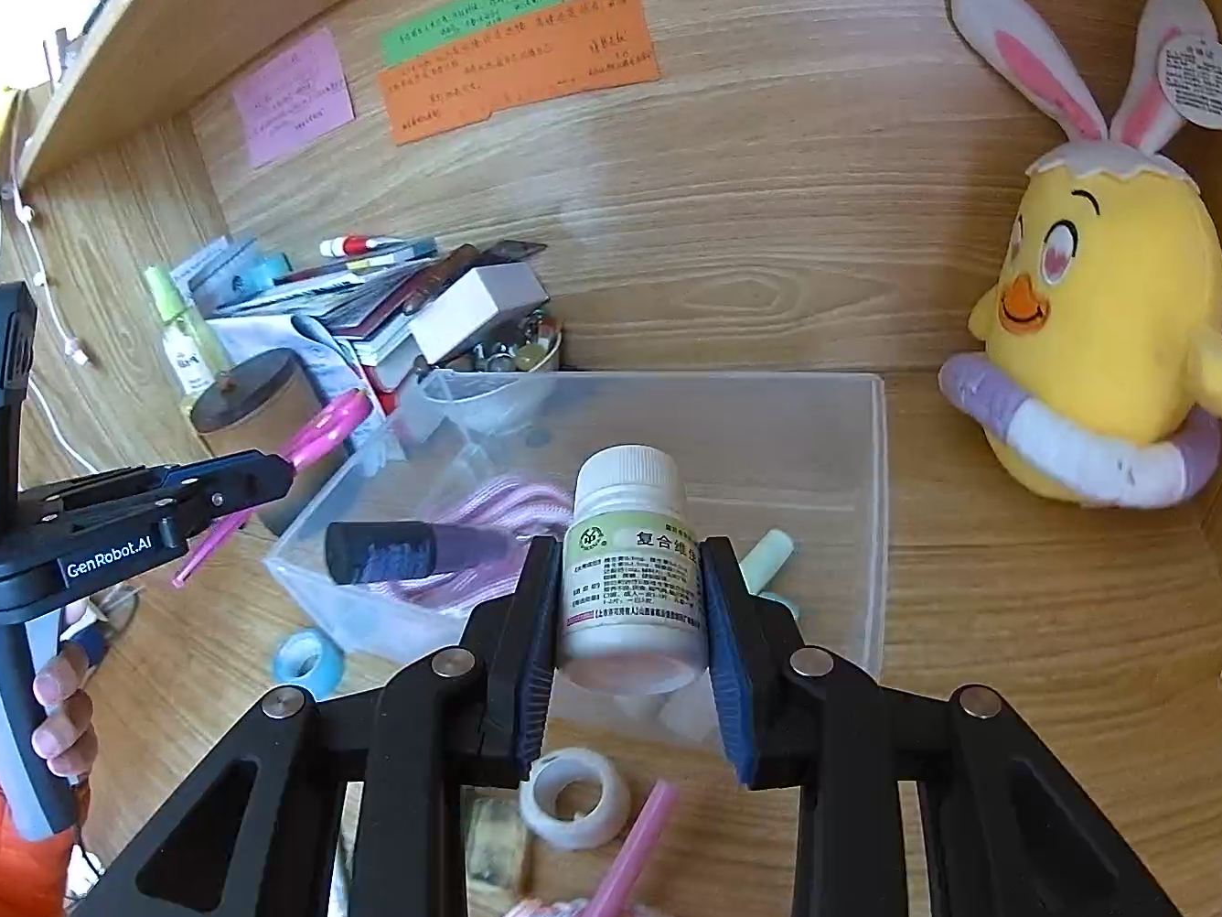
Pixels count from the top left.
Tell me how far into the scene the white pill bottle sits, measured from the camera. approximately 3.7 in
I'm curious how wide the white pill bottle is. approximately 1.0 in
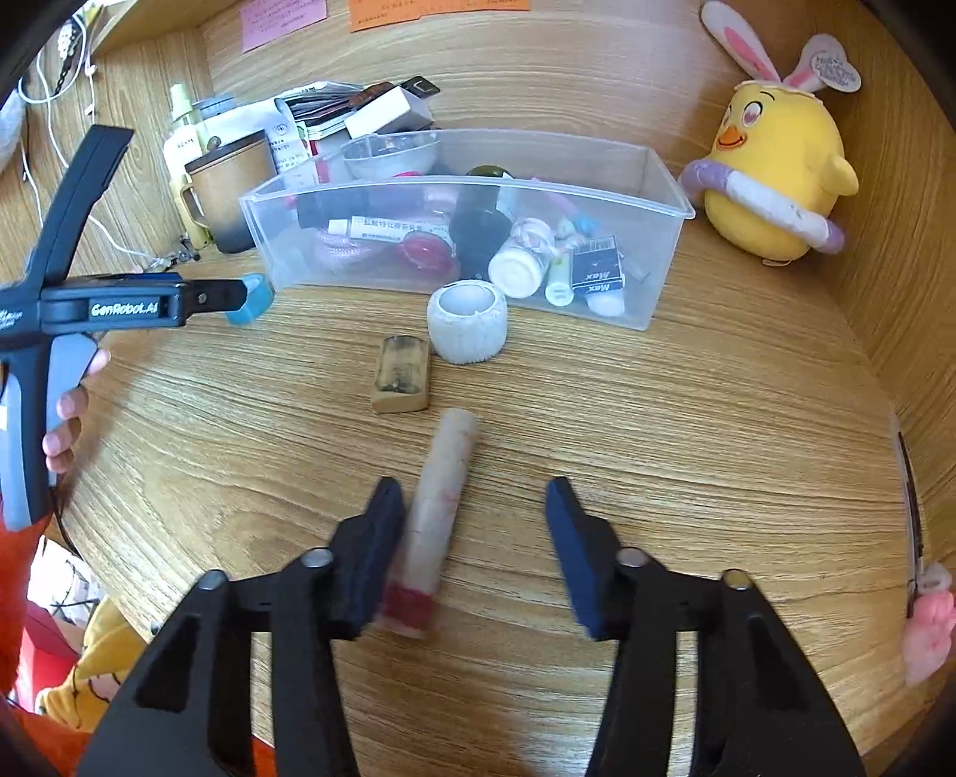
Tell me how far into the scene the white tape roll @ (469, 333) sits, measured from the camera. approximately 6.3 in
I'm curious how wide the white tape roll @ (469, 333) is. approximately 1.4 in
